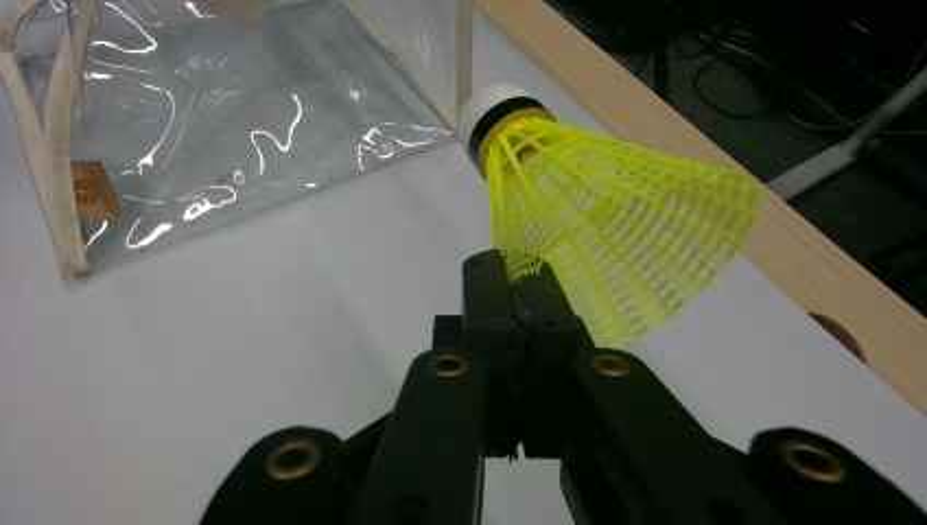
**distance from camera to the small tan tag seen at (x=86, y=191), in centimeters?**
The small tan tag seen at (x=86, y=191) sits about 25 cm away.

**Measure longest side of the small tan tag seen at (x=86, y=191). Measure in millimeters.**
Roughly 30 mm at its longest.

